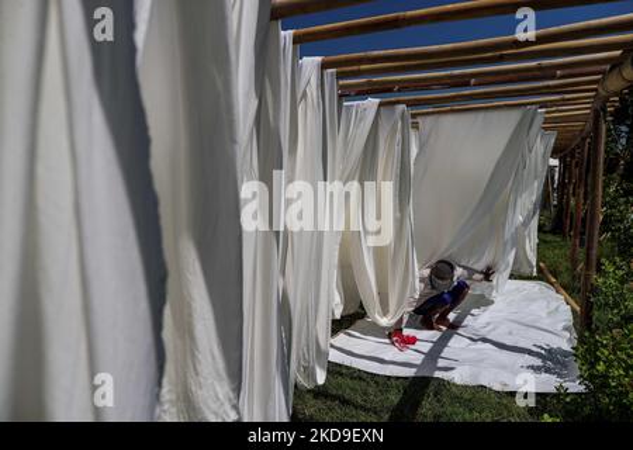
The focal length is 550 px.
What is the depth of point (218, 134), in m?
2.422
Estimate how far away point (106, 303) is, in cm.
216.9
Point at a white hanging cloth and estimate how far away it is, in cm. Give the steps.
Pixel: (307, 224)
Edge pixels: (307, 384), (312, 58)
Size in pixels = √((312 - 307)² + (384 - 58)²) = 326 px
Physical size ≈ 247.5 cm
Depth = focal length · physical size / size in pixels = 550 · 247.5 / 326 = 417.6 cm
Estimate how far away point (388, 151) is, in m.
5.952
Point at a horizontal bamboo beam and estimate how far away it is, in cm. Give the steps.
Pixel: (483, 76)
Edge pixels: (339, 90), (621, 56)
Size in pixels = √((621 - 339)² + (90 - 56)²) = 284 px
Physical size ≈ 245.1 cm
Depth = focal length · physical size / size in pixels = 550 · 245.1 / 284 = 474.7 cm
